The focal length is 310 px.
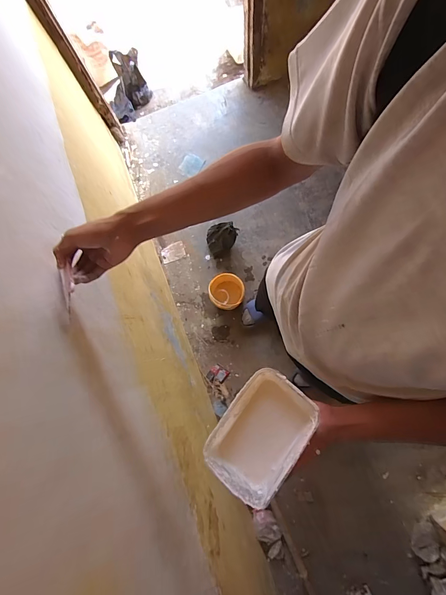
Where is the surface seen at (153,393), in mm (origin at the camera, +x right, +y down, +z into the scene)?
(-171, 237, 764)

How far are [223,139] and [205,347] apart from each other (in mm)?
1120

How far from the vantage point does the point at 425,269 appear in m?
0.23

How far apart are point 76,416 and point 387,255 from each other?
1.400ft

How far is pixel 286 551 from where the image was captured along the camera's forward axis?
1273mm

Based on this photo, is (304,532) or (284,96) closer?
(304,532)

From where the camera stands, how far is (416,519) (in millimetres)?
1268

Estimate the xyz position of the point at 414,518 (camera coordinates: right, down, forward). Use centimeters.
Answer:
(78.8, 91.1, 127.0)

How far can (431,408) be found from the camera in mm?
420

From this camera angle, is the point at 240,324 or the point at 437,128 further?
the point at 240,324

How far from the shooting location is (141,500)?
1.702 ft

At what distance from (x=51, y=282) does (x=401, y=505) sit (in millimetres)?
1578

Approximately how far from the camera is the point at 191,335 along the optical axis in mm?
1484

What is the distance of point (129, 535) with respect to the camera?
1.506 ft

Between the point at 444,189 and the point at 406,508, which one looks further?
the point at 406,508

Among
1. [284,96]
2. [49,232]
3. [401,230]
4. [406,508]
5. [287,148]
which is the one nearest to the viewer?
[401,230]

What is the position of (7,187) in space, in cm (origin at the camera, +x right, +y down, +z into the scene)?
(-33.6, -17.2, 47.7)

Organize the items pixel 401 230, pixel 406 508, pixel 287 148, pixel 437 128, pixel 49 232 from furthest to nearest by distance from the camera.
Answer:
pixel 406 508 > pixel 49 232 > pixel 287 148 > pixel 401 230 > pixel 437 128

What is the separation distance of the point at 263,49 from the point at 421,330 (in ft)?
5.89

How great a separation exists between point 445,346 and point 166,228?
376 mm

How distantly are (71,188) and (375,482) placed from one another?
5.174 feet

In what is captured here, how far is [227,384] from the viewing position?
4.727ft

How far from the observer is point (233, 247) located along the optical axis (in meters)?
1.54
